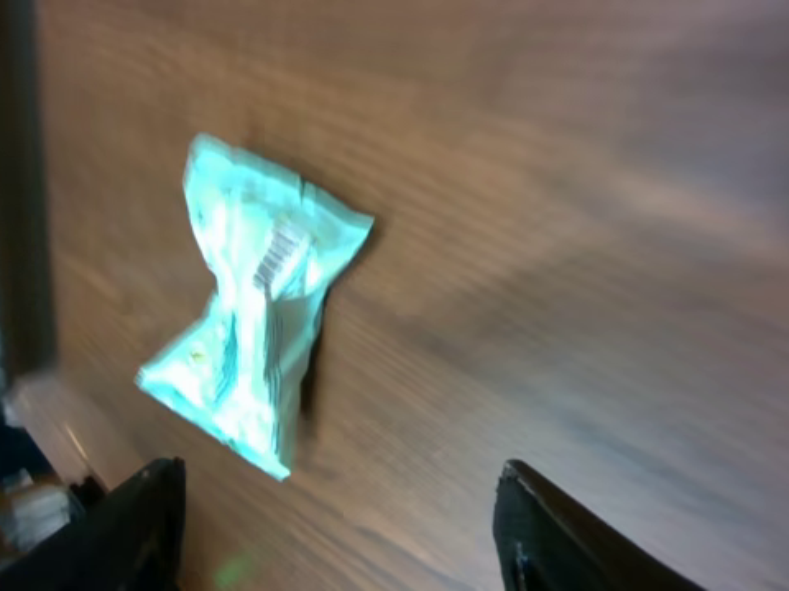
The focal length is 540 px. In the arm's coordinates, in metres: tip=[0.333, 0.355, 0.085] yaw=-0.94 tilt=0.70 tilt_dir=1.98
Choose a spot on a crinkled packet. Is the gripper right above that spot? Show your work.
Crinkled packet: at (280, 235)
Where the gripper would land: (537, 338)
Gap right in the image ≈ -0.086 m
Gap up in the image ≈ 0.026 m
Image right, in the arm's axes = (cos(yaw), sin(yaw)) = (cos(-0.94), sin(-0.94)) = (0.590, -0.808)
Image up, in the arm's axes = (-sin(yaw), cos(yaw)) = (0.808, 0.590)
Move = gap right × image right + gap up × image up = -0.086 × (0.590, -0.808) + 0.026 × (0.808, 0.590) = (-0.030, 0.085) m
Target = tip + move = (0.333, 0.355) + (-0.030, 0.085) = (0.303, 0.440) m
Length of the move = √((-0.030)² + 0.085²) = 0.090 m
Lined up (within 0.02 m)? 0.090 ≥ 0.02, so no
